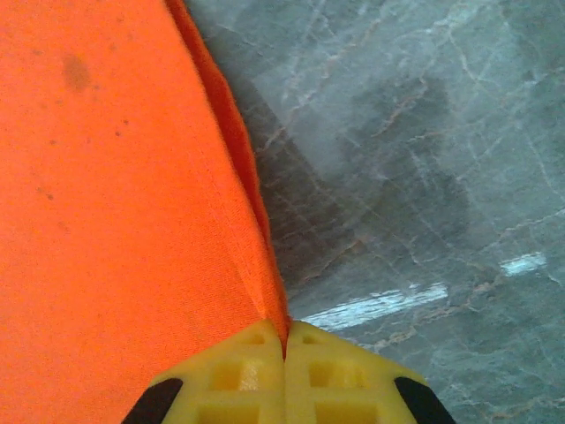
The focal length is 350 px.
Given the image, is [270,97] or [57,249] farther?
[57,249]

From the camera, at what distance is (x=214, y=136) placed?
4.78 inches

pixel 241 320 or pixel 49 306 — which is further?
pixel 49 306

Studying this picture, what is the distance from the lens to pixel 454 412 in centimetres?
13.1

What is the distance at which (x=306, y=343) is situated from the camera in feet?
0.259

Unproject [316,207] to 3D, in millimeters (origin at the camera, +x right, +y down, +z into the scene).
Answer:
(11, -1, 126)

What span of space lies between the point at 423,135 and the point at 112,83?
116 millimetres

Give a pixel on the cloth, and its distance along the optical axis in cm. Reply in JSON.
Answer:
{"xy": [114, 194], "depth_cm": 14.5}

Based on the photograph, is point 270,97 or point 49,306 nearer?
point 270,97

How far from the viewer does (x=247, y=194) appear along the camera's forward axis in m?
0.122

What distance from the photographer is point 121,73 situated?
13.0 cm

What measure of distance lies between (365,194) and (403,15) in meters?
0.056

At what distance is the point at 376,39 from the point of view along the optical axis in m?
0.107

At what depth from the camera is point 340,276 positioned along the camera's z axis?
0.130m

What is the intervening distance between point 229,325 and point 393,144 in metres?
0.096

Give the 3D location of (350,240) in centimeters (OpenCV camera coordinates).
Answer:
(2.4, 1.1, 12.6)

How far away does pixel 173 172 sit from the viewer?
5.26 inches

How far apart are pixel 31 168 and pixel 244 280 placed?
0.362 ft
